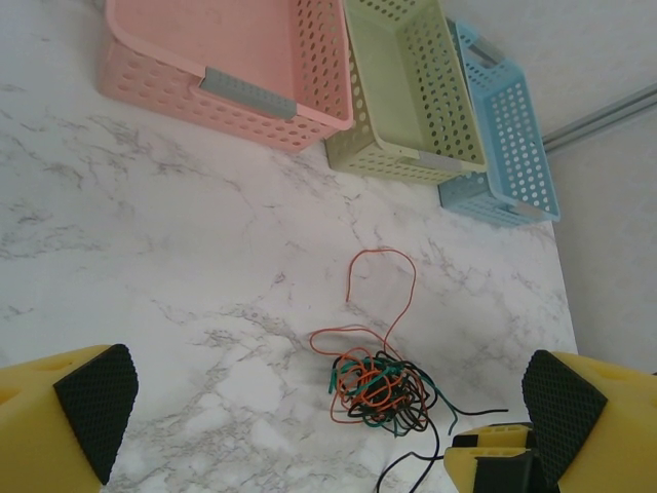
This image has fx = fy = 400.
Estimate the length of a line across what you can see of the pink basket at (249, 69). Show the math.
Real size ≈ 21.6 cm
Edges: (100, 76), (348, 76)
Size in pixels = 348 - 100 = 248 px
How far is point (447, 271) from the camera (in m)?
0.543
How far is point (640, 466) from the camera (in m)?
0.063
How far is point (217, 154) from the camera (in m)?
0.370
